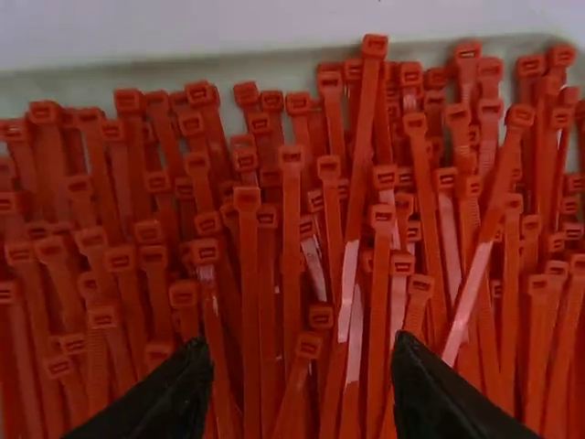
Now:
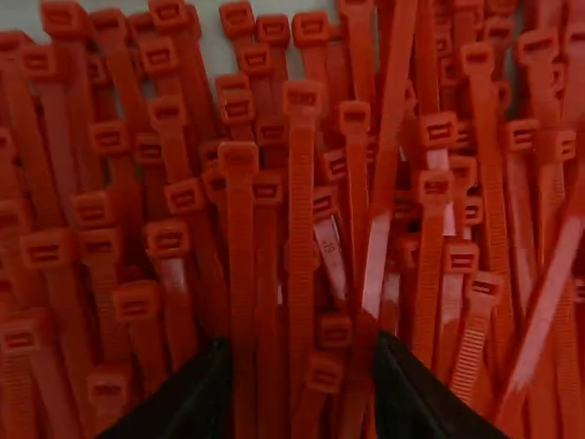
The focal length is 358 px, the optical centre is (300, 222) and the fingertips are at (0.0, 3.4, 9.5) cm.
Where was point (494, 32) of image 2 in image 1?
[432, 100]
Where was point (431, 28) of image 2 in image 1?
[384, 102]
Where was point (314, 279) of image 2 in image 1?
[300, 278]
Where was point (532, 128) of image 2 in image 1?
[452, 173]
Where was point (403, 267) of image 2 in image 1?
[363, 271]
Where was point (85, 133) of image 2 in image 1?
[141, 178]
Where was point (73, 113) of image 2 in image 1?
[132, 164]
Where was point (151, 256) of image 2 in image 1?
[189, 263]
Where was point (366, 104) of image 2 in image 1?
[337, 157]
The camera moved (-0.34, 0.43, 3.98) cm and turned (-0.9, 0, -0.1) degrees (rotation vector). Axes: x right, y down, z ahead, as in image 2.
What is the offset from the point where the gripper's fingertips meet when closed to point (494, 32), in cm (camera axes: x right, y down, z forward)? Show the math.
Same point in image 1: (432, 100)
Lens distortion: small
Corrected for the turn = (432, 100) rotated by (0.9, 0, 0.1) degrees = (433, 94)
Shift in y = 94 - 32 = 62 px
Pixels from centre = 94 - 222 = -128 px
Depth = (focal length · move down - pixels from centre · move ahead) / shift = (358 · 0.43 - (-128) · 3.98) / 62 = (153.94 - (-509.44)) / 62 = 663.38 / 62 = 10.7 cm
Right of the camera ≈ 5.9 cm
Down from the camera ≈ -5.8 cm
From the fingertips = (right, down, depth) - fingertips = (5.9, -5.8, 10.7) - (0.0, 3.4, 9.5) = (5.9, -9.2, 1.2) cm
If I closed now, would that point be between the fingertips? no
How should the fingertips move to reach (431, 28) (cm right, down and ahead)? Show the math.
Same point in image 1: (384, 102)
Lens distortion: small
Corrected for the turn = (384, 102) rotated by (0.9, 0, 0.1) degrees = (385, 96)
Shift in y = 96 - 28 = 68 px
Pixels from centre = 96 - 222 = -126 px
Depth = (focal length · move down - pixels from centre · move ahead) / shift = (358 · 0.43 - (-126) · 3.98) / 68 = (153.94 - (-501.48)) / 68 = 655.42 / 68 = 9.6 cm
Right of the camera = (x - centre x) · depth / focal length = (431 - 300) · 9.6 / 358 = 3.5 cm
Down from the camera = (y - centre y) · depth / focal length = (28 - 222) · 9.6 / 358 = -5.2 cm
From the fingertips = (right, down, depth) - fingertips = (3.5, -5.2, 9.6) - (0.0, 3.4, 9.5) = (3.5, -8.6, 0.1) cm
If I closed now, would that point be between the fingertips? no
